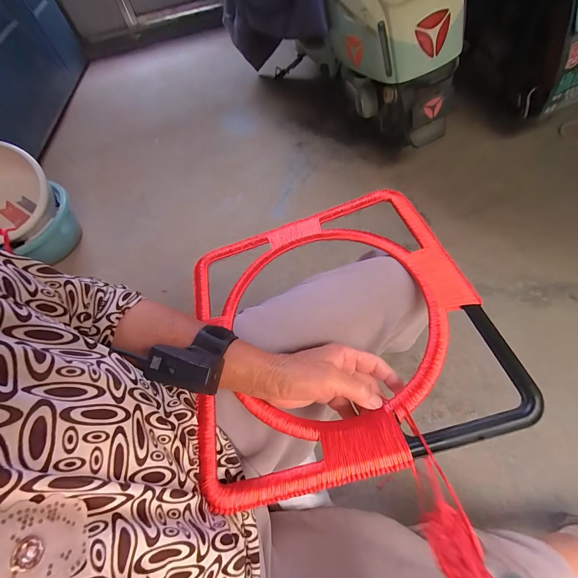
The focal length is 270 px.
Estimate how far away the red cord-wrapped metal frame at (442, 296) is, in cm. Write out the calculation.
Edge pixels: (202, 495), (533, 378)
Physical span ≈ 43.0 cm
Span in the image = √((533 - 202)² + (495 - 378)²) = 351 px
Depth = focal length × physical span / span in the image = 270 × 43.0 / 351 = 33.1 cm
